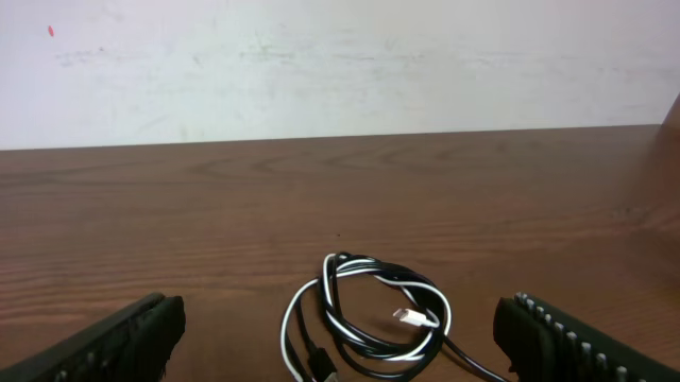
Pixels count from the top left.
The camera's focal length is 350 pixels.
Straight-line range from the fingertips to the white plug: 21.7 centimeters.
